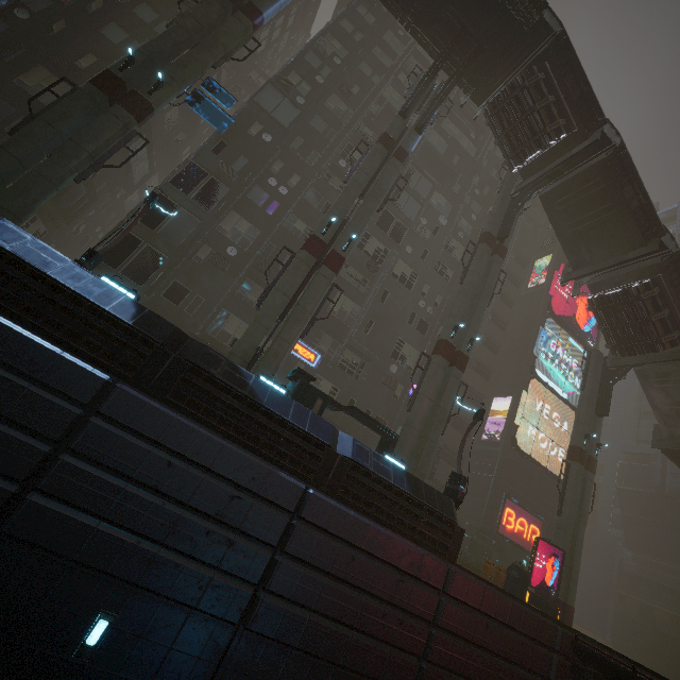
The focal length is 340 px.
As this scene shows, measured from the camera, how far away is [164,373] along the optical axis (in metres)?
9.44

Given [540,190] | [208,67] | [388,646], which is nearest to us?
[388,646]

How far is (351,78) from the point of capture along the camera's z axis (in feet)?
97.2

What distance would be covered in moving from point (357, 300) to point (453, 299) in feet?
29.0

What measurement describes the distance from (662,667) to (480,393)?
35044mm

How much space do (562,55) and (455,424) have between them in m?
26.4

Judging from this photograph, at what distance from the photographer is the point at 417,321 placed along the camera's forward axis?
27.6 meters

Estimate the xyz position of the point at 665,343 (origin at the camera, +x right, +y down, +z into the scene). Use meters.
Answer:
(19.67, 0.22, 20.53)

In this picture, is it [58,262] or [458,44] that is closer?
[58,262]

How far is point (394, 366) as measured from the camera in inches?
1012

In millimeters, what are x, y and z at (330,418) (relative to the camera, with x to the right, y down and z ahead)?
(-604, 5222, 22734)

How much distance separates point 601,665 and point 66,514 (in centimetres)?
1801

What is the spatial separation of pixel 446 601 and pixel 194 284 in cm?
1961

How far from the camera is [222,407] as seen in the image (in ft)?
32.6

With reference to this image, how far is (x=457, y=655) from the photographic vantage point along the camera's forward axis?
11062 mm

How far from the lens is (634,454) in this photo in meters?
45.6

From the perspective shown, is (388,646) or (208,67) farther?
(208,67)

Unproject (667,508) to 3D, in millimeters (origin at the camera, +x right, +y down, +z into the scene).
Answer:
(38141, 19596, 39562)

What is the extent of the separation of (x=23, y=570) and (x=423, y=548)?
1088 centimetres

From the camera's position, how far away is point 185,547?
842cm

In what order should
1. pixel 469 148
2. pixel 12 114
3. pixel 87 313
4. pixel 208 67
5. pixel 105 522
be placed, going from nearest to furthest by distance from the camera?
pixel 105 522, pixel 87 313, pixel 208 67, pixel 12 114, pixel 469 148

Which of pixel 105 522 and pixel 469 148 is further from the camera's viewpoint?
pixel 469 148

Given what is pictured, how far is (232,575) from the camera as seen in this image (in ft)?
28.8
